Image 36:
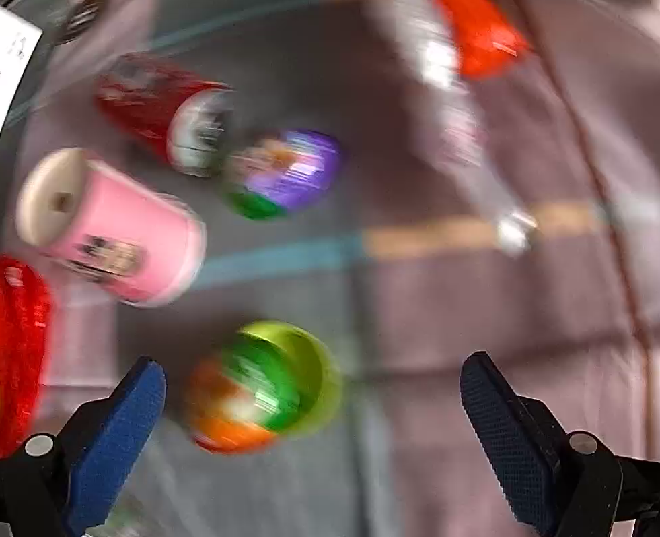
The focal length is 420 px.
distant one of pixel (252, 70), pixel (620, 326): pixel (252, 70)
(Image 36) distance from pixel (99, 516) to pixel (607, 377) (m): 0.218
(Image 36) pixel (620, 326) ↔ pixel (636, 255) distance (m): 0.043
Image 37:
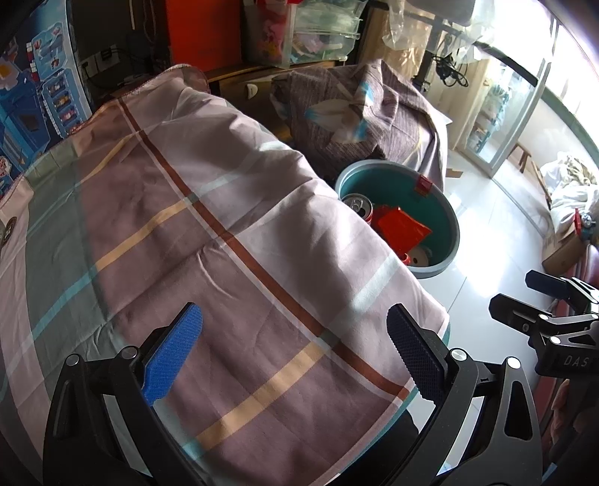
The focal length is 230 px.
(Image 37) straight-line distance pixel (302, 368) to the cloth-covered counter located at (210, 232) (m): 0.150
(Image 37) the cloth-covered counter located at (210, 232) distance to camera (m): 0.215
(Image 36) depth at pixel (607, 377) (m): 0.172
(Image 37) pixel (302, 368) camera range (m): 0.158
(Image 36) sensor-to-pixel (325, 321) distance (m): 0.211
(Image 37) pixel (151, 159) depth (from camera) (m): 0.274
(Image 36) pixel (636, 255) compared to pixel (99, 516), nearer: pixel (99, 516)
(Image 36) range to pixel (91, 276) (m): 0.178
